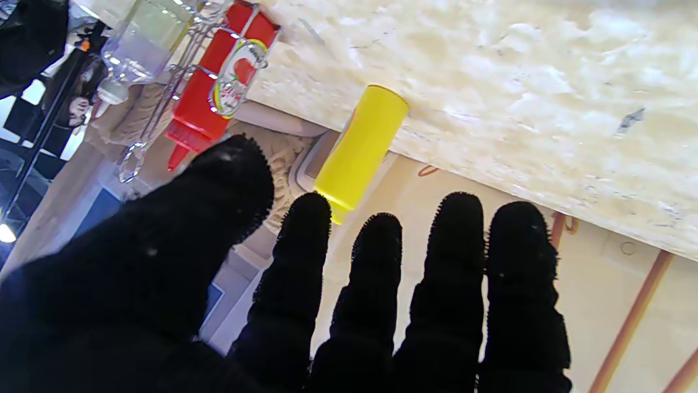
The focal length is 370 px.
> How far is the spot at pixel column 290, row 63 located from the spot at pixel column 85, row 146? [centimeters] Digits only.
82.0
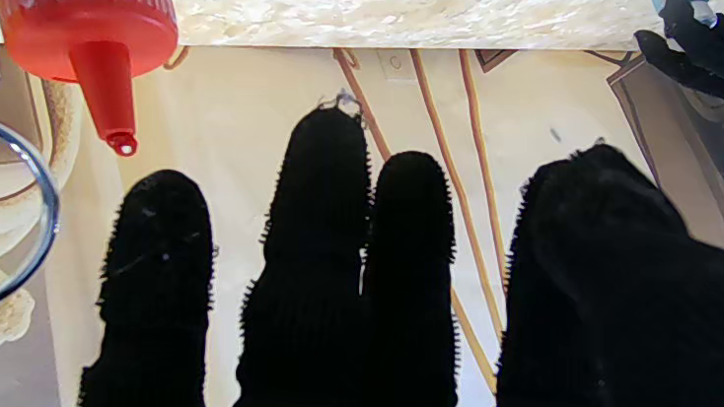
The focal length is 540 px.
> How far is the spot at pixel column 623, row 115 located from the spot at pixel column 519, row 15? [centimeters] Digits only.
28.7
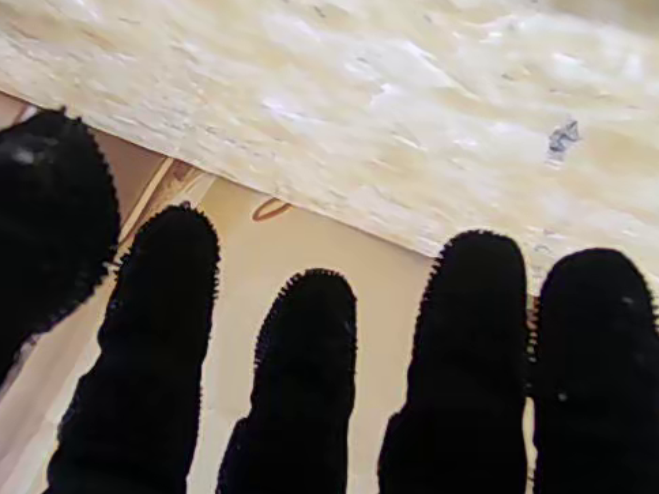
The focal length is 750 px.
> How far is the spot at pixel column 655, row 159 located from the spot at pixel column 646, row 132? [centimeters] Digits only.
1.6
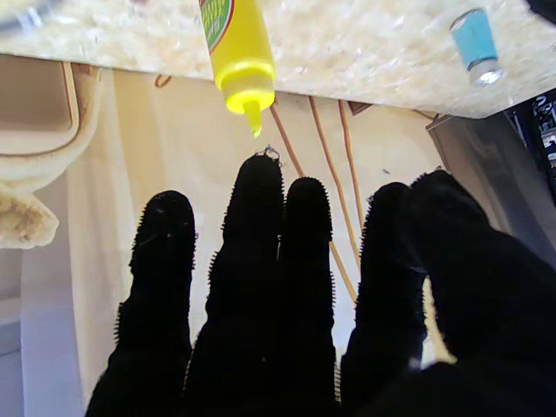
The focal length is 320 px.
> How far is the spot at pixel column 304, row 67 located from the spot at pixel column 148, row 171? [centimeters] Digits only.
26.4
